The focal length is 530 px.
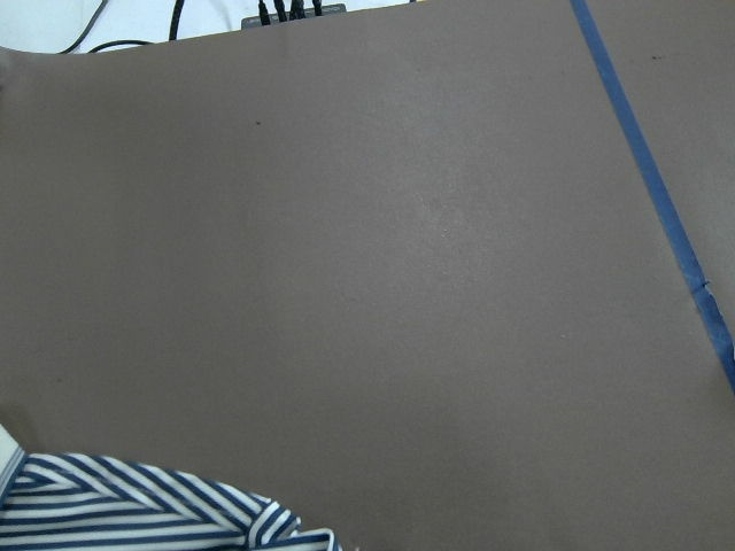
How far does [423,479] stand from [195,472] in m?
0.105

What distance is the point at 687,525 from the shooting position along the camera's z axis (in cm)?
23.1

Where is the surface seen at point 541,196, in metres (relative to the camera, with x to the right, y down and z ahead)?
(0.096, -0.043, 0.295)

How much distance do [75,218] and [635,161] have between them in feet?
1.046

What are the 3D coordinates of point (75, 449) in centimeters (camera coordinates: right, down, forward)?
(-14.0, 8.4, 25.3)

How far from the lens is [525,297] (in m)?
0.273

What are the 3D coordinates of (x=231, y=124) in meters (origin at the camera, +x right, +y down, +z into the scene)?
(-0.083, -0.090, 0.322)

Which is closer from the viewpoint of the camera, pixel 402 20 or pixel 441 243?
pixel 441 243

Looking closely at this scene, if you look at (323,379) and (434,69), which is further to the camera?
(434,69)

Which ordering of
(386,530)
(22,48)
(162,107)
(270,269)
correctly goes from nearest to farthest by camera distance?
(386,530), (270,269), (162,107), (22,48)

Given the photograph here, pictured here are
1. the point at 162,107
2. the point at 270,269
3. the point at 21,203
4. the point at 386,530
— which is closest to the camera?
the point at 386,530

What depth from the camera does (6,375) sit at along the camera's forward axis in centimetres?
26.7

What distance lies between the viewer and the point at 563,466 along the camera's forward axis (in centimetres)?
24.2

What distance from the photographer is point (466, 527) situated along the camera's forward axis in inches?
9.20

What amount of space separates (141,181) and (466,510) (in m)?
0.247

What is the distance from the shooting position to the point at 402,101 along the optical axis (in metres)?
0.323

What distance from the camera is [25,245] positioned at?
294mm

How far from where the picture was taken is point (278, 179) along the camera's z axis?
12.03 inches

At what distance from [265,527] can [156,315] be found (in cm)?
12.0

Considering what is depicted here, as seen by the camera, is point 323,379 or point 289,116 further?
point 289,116

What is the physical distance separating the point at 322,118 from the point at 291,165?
0.037 m

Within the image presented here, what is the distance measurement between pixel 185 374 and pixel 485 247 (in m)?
0.168

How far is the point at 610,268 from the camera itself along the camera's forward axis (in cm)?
27.8
